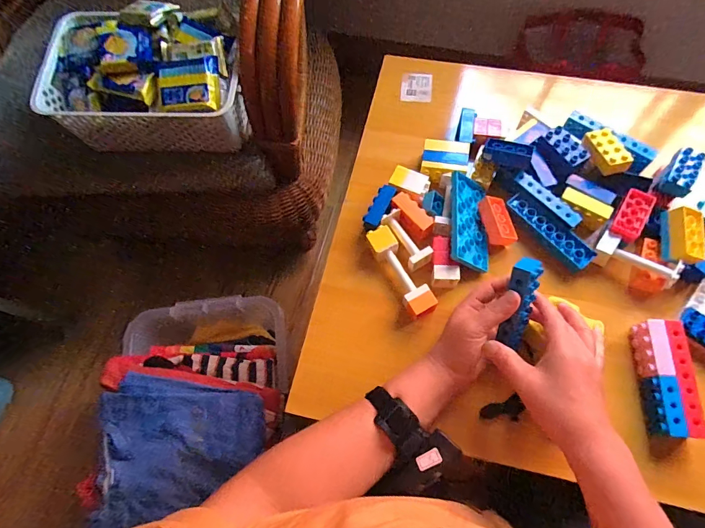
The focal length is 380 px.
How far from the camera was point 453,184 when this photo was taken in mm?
510

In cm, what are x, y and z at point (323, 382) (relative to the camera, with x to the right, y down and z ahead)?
(-3.6, 15.4, 49.2)

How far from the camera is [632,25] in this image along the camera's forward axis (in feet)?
3.211

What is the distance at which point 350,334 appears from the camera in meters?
0.513

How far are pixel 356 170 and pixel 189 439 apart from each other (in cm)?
50.1

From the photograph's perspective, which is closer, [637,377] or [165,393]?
[637,377]

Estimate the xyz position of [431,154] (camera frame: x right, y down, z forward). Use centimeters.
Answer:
(11.4, -15.6, 55.6)

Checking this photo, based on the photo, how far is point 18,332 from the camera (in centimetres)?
83.6

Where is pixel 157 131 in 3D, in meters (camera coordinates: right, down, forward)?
(-0.315, -0.213, 0.646)

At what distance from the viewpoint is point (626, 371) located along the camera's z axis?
449 millimetres

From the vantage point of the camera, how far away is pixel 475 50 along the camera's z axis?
1203mm

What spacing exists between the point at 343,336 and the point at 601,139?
0.438 metres

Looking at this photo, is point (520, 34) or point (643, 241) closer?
point (643, 241)

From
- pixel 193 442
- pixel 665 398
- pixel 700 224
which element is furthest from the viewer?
pixel 193 442

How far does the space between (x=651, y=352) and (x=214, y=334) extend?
76.2 centimetres

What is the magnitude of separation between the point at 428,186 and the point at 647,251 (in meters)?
0.292

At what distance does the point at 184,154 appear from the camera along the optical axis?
67.9 centimetres

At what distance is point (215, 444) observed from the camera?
1.984ft

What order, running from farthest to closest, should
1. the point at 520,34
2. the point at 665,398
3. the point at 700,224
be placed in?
the point at 520,34 → the point at 700,224 → the point at 665,398

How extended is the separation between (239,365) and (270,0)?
59.1 centimetres

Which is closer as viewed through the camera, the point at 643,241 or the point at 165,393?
the point at 643,241

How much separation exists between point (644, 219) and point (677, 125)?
1.113 m

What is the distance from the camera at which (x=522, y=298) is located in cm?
39.4
